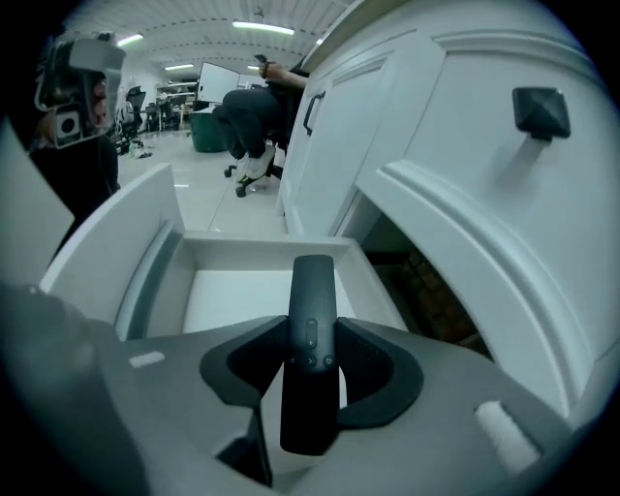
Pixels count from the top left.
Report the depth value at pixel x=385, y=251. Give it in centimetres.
Approx. 30.7 centimetres
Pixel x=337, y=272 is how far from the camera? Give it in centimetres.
Approx. 23.5 centimetres
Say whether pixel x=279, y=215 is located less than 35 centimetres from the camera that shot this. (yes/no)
No
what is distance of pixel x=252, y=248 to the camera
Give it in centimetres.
Approx. 16.7 centimetres
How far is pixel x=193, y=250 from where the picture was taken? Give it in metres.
Approx. 0.143 metres
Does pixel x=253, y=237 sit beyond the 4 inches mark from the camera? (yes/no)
Yes
